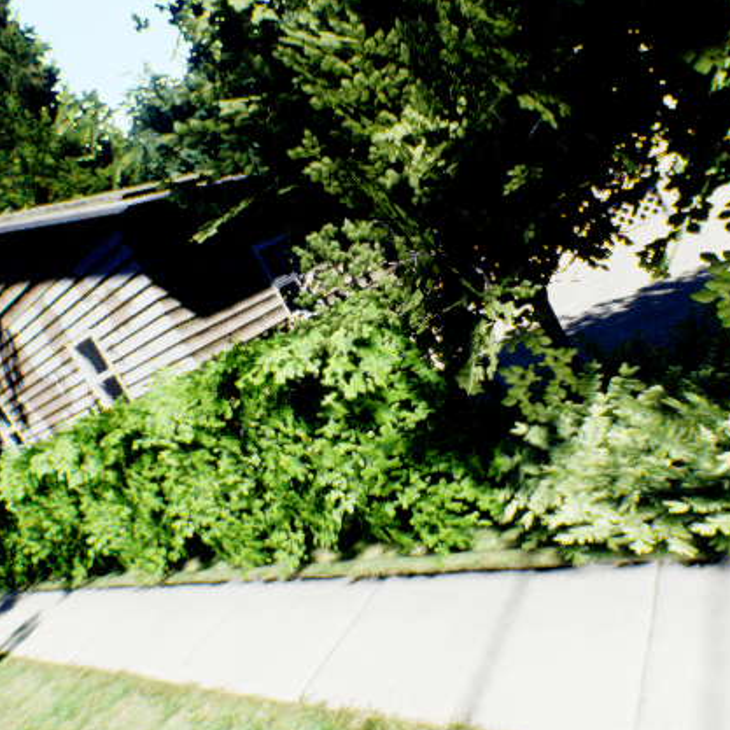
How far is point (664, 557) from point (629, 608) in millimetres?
414

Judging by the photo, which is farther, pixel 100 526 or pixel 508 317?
pixel 100 526

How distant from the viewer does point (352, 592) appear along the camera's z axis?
15.9 ft

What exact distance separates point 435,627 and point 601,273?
905 centimetres

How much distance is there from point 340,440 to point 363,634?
4.72ft

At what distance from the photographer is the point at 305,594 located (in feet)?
17.1

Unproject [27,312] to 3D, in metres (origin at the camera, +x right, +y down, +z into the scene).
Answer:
(-6.18, -1.02, 10.52)

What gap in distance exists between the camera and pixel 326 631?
4.53 meters

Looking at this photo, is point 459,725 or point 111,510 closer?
point 459,725

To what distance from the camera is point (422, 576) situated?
14.8 feet

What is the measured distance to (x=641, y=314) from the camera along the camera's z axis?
25.1ft

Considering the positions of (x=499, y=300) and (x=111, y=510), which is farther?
(x=111, y=510)

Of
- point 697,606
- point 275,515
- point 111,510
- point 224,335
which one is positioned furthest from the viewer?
point 224,335

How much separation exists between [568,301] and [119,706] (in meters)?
8.84

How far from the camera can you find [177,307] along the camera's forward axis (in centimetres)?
838

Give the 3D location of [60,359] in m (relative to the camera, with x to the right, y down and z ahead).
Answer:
(-5.57, -0.16, 10.59)

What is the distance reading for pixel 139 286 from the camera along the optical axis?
27.3 ft

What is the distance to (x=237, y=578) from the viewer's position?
6308mm

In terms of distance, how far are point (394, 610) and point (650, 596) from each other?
184 centimetres

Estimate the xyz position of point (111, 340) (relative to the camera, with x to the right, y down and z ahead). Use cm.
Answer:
(-413, -45, 936)

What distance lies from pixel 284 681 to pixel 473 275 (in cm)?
318

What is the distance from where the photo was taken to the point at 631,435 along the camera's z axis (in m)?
3.39

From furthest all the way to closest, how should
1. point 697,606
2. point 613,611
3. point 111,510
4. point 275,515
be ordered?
point 111,510 → point 275,515 → point 613,611 → point 697,606
